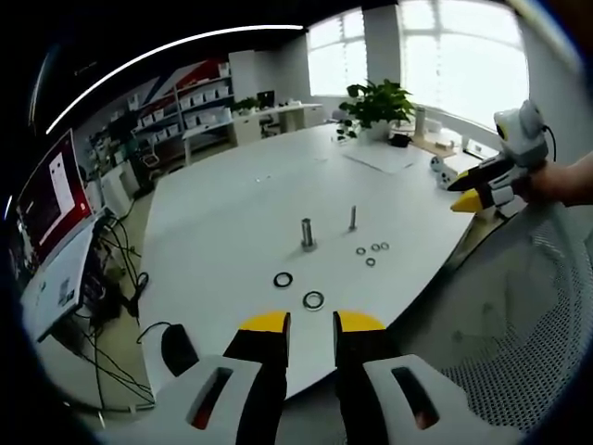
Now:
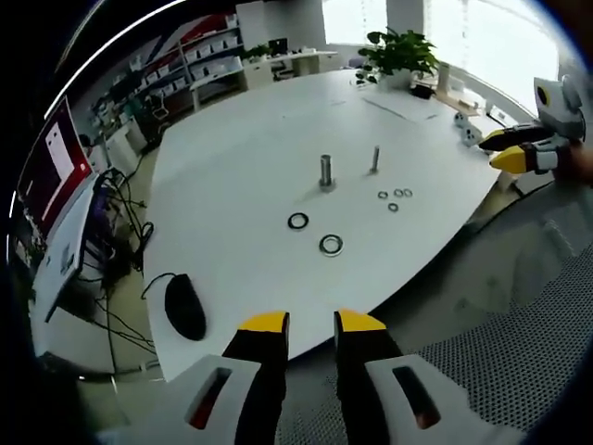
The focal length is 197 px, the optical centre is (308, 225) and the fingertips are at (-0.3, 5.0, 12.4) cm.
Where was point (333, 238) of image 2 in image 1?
[316, 294]
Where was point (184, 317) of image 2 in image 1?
[181, 364]
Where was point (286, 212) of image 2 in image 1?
[272, 272]
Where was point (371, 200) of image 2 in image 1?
[349, 257]
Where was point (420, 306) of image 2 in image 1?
[408, 344]
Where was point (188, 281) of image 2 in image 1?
[183, 331]
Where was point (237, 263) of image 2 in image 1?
[228, 317]
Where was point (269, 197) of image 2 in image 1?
[256, 258]
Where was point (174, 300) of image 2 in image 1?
[170, 348]
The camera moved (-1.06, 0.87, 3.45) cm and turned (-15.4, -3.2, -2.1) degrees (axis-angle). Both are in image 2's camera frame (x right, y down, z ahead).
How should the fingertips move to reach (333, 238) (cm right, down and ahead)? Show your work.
Same point in image 1: (316, 294)
Lens distortion: small
Corrected for the turn = (316, 294) rotated by (15.4, 3.2, 2.1) degrees = (325, 239)
Parallax in x = 325 - 333 = -8 px, too small to triangulate
Estimated depth ≈ 29.8 cm
Right of the camera = (x - centre x) × depth / focal length = (333 - 308) × 29.8 / 197 = 3.8 cm
Down from the camera = (y - centre y) × depth / focal length = (238 - 225) × 29.8 / 197 = 2.0 cm
Offset = (right, down, depth) - fingertips = (3.8, 2.0, 29.8) - (-0.3, 5.0, 12.4) = (4.1, -3.0, 17.4) cm
Would closing now pinch that exact spot? no
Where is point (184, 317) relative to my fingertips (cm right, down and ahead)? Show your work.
Same point in image 1: (181, 364)
Lens distortion: too large to triangulate
Estimated depth ≈ 22.1 cm
Right of the camera ≈ -18.0 cm
Down from the camera ≈ 13.4 cm
Offset = (right, down, depth) - fingertips = (-18.0, 13.4, 22.1) - (-0.3, 5.0, 12.4) = (-17.7, 8.4, 9.7) cm
Would closing now pinch that exact spot? no
